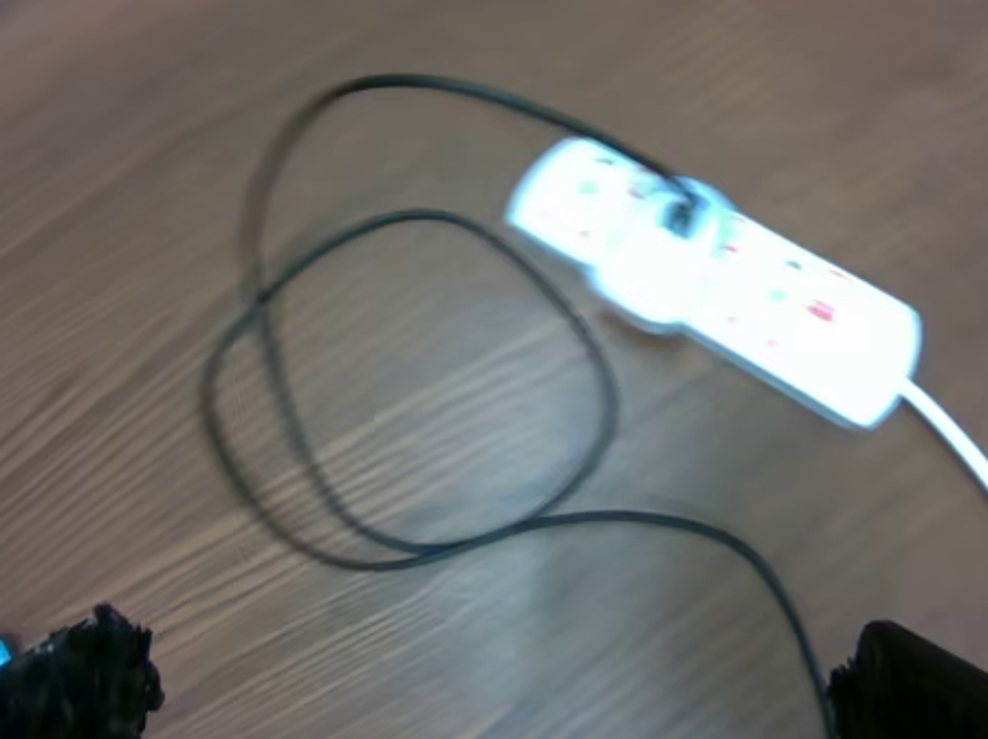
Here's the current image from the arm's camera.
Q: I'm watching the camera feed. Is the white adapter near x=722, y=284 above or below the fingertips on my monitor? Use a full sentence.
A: The white adapter near x=722, y=284 appears above the fingertips in the frame.
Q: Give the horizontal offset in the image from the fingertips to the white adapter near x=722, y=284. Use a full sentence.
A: To line the gripper up with the white adapter near x=722, y=284, it needs to move 10.3 centimeters to the right.
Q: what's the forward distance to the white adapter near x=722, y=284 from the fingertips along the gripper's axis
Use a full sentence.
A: The remaining forward travel before the fingers are even with the white adapter near x=722, y=284 is 27.1 centimeters.
